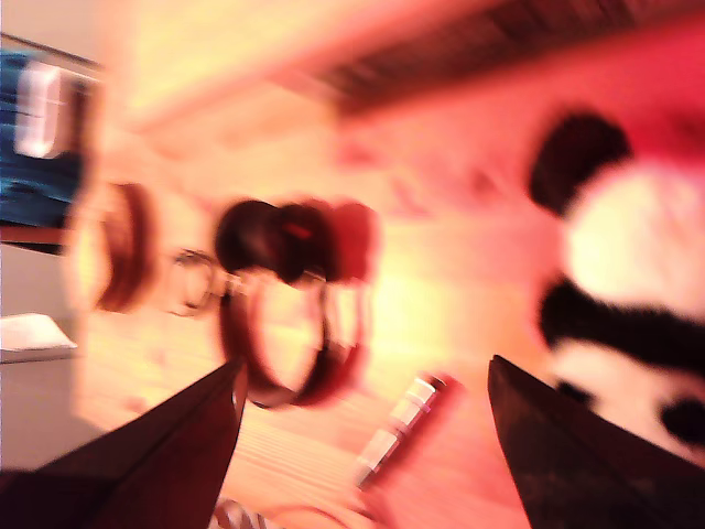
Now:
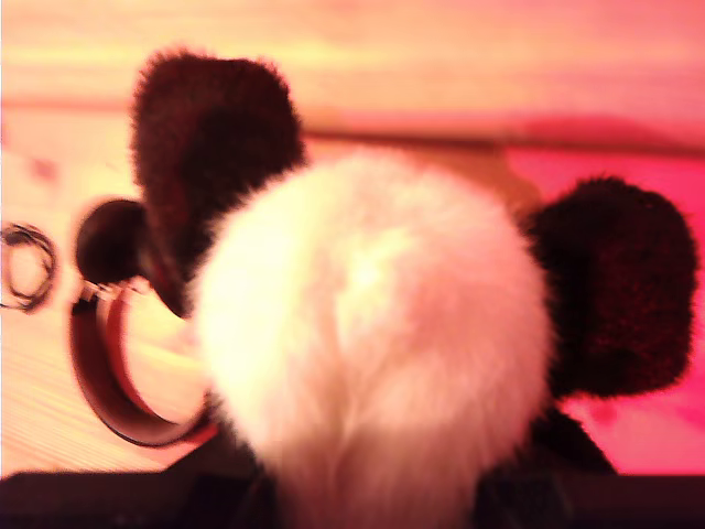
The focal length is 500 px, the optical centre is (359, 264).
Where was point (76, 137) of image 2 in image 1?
[221, 170]
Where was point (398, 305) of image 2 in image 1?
out of view
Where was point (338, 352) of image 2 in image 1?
out of view
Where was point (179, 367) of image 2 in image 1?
[300, 341]
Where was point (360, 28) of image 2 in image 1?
out of view
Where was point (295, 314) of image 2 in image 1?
out of view
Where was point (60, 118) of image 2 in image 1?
[209, 159]
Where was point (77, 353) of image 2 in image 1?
[226, 339]
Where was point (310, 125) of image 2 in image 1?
hidden
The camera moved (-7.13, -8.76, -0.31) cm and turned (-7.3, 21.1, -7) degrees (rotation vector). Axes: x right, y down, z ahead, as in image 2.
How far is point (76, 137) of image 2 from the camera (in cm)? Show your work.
In image 1: (221, 170)
Lens distortion: small
With the camera's turn undone = (221, 170) rotated by (7.3, -21.1, 7) degrees = (-1, 42)
Disparity in y = 42 - 137 = -95 px
Pixels from centre = 42 - 264 = -222 px
Depth = (focal length * move down - pixels from centre * move ahead) / disparity = (500 * (-8.76) - (-222) * (-0.31)) / (-95) = (-4380 - 68.82) / (-95) = -4448.82 / (-95) = 46.8 cm
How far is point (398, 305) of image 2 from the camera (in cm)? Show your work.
In image 1: out of view, so can't triangulate
Depth: about 7.6 cm
